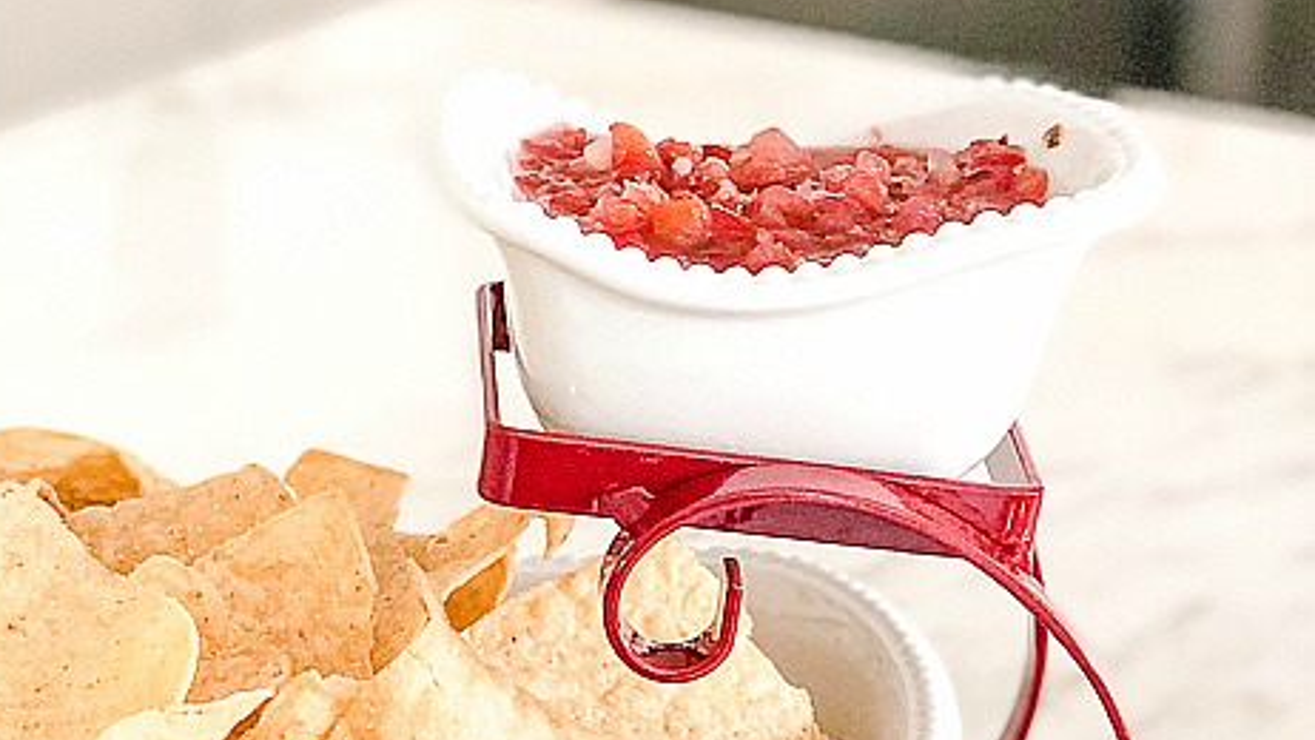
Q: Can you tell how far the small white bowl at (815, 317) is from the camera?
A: 1094 millimetres.
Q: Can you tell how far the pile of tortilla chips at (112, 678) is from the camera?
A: 1131 millimetres.
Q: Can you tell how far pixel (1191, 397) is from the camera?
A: 1696 millimetres.
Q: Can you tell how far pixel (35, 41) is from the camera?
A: 3364 millimetres.
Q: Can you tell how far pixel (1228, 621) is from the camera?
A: 1509 millimetres.
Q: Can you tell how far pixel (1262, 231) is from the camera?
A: 1876 millimetres.
